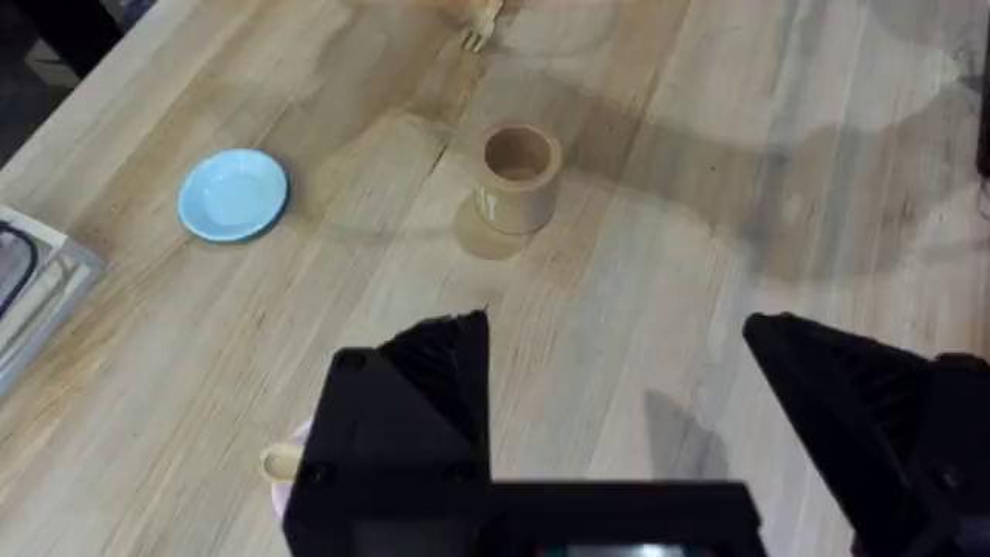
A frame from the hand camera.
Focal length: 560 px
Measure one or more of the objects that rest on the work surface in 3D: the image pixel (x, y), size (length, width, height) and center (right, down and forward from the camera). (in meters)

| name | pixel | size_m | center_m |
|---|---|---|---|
| brown cup | [517, 191] | [0.059, 0.052, 0.058] | [0.016, -0.064, 0.391] |

